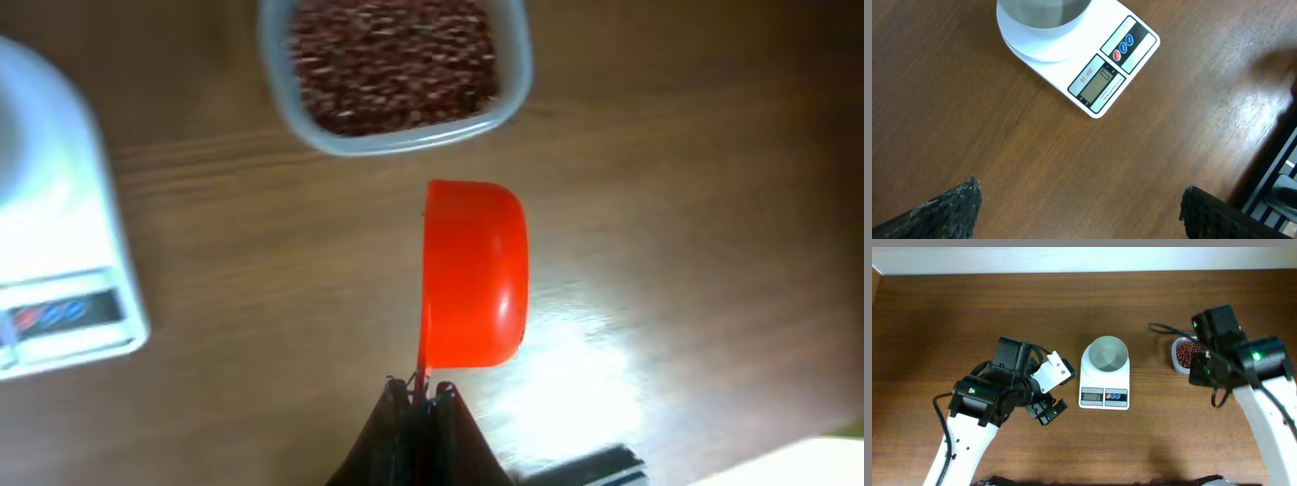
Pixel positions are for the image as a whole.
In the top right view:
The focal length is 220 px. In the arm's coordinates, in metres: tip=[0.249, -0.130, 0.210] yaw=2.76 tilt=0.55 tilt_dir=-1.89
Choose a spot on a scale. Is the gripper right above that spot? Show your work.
Scale: at (1101, 74)
Where the gripper would land: (1090, 157)
Error right in the picture ≈ 0.016 m
Error up in the picture ≈ 0.118 m
Picture right, in the arm's axes = (cos(yaw), sin(yaw)) = (cos(2.76), sin(2.76)) = (-0.928, 0.372)
Picture up, in the arm's axes = (-sin(yaw), cos(yaw)) = (-0.372, -0.928)
Move = error right · picture right + error up · picture up = 0.016 · (-0.928, 0.372) + 0.118 · (-0.372, -0.928) = (-0.059, -0.104) m
Goal = tip + move = (0.249, -0.130) + (-0.059, -0.104) = (0.190, -0.234) m
Length of the move = √((-0.059)² + (-0.104)²) = 0.120 m
Lined up (within 0.02 m)? 0.120 ≥ 0.02, so no
